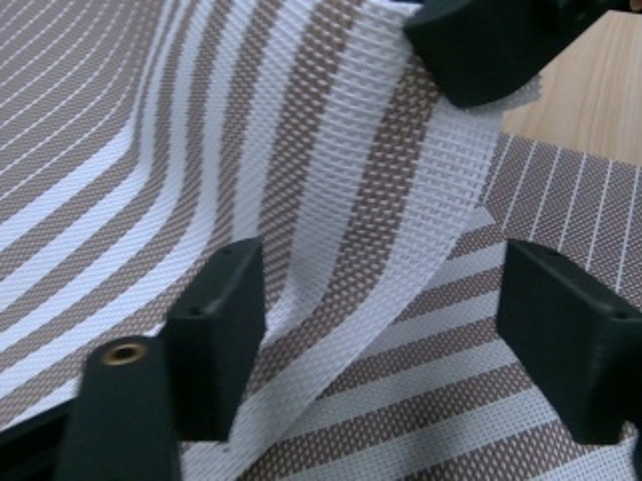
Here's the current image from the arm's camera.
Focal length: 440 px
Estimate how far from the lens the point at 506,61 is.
The range from the camera to the point at 506,61 is 7.6 cm.
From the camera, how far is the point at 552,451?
The point at 552,451 appears at a camera distance of 13.3 cm.
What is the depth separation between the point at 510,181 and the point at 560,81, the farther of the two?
Seen from the camera, the point at 560,81 lies further off than the point at 510,181 by about 4.6 cm.
